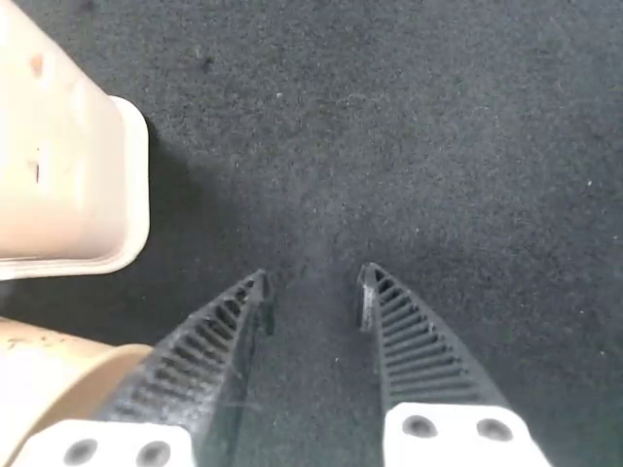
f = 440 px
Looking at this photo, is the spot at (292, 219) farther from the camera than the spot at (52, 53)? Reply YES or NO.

YES

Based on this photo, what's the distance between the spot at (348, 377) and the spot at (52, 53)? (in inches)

5.4

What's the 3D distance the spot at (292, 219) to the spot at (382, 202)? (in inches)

1.4

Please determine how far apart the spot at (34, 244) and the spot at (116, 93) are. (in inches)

3.4

